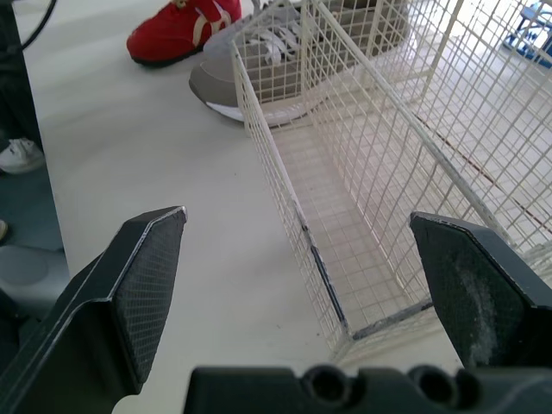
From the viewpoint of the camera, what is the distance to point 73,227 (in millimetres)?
294

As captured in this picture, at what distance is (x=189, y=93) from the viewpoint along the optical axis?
39.0 cm

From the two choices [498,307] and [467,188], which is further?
[467,188]

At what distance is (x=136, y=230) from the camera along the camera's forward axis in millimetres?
74

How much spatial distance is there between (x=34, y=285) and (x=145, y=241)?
1.414 feet

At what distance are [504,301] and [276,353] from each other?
185 mm

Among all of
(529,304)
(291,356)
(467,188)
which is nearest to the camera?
(529,304)

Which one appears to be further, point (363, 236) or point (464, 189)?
point (363, 236)

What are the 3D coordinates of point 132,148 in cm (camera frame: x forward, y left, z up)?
(34.2, 14.9, 6.0)

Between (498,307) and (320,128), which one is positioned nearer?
(498,307)

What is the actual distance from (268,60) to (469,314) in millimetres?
299

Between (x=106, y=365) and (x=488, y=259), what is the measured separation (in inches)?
3.06

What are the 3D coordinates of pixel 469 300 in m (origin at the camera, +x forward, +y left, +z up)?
(0.074, -0.042, -0.021)

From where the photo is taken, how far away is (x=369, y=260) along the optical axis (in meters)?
0.258

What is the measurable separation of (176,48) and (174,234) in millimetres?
397

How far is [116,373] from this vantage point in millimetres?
65

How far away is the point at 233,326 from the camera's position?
0.236 m

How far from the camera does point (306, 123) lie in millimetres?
348

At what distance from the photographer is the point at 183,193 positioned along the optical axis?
0.305m

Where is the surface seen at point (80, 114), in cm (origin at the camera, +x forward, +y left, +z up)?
(38.0, 22.6, 10.6)

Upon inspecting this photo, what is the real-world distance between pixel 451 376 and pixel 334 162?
27.5 centimetres

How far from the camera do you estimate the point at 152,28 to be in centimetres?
40.7

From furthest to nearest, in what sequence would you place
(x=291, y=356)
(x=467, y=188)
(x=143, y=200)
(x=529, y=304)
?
(x=143, y=200) > (x=291, y=356) > (x=467, y=188) > (x=529, y=304)
